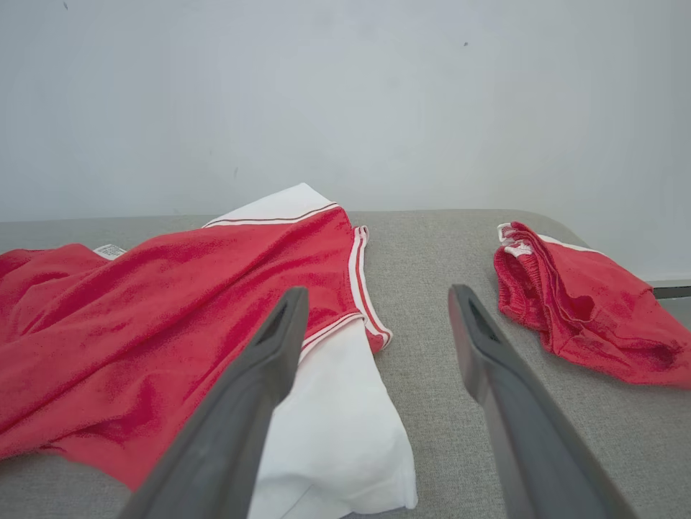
what depth is pixel (48, 164) at
Round it. Spell it out. sixty-four centimetres
Between pixel (73, 333) and pixel (60, 62), how far is it? Round it. Spell it out. fifty-two centimetres
Pixel (1, 453) and pixel (463, 324): distance? Round it. Spell it out. twenty-six centimetres
So is pixel (463, 324) further from the camera than 20 centimetres, would you say? True or false? false
Is the distance from the camera to pixel (1, 453) greater than the distance to pixel (60, 62)? True or false? false
Could you estimate how much farther pixel (73, 333) is from the camera than pixel (499, 390)? Round it. Spell it out. eighteen centimetres
